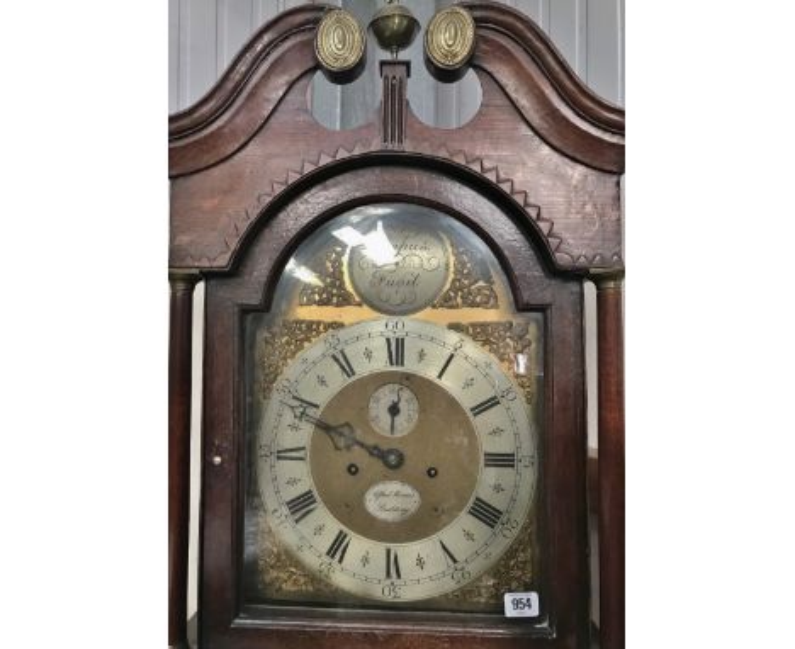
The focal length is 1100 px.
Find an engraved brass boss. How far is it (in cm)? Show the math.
Position in the image: (400, 269)
Edge pixels: (352, 282), (449, 255)
Size in the image = sqrt((449 - 352)**2 + (282 - 255)**2) = 101 px
Real size ~ 10.4 cm
Depth = focal length * real size / size in the image = 1100 * 10.4 / 101 = 113.3 cm
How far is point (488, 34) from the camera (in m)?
1.11
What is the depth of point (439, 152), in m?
1.10
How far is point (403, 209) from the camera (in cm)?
113.7
